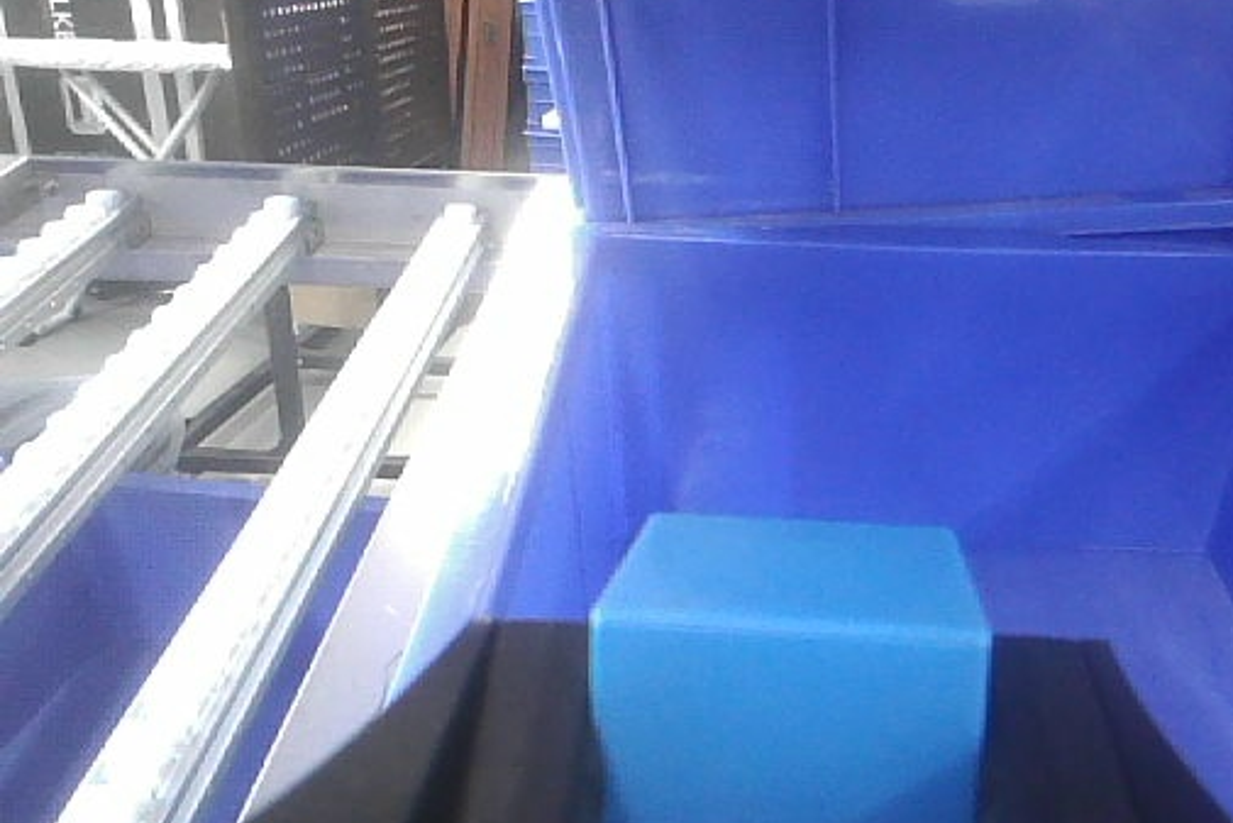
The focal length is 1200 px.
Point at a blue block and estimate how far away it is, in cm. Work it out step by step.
Location: (789, 670)
Opposite edges: (602, 738), (977, 758)
Size in pixels = sqrt((977 - 602)^2 + (758 - 738)^2) = 376 px
True size: about 3.2 cm
Depth = focal length * true size / size in pixels = 1200 * 3.2 / 376 = 10.2 cm
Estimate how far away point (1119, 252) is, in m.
0.56
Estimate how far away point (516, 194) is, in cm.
106.1
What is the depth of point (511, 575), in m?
0.35
